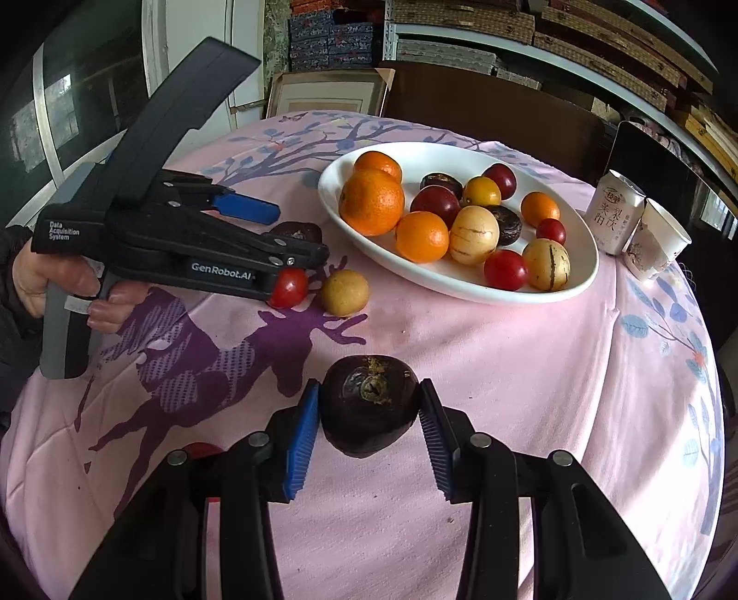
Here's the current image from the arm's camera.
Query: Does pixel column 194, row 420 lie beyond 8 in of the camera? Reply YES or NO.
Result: NO
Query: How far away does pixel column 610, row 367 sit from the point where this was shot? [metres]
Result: 0.15 m
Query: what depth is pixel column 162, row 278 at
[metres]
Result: 0.09 m
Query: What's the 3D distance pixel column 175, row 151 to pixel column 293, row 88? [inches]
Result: 24 in
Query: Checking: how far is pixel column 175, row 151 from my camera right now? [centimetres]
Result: 89 cm
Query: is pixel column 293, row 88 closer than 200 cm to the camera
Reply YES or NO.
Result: YES
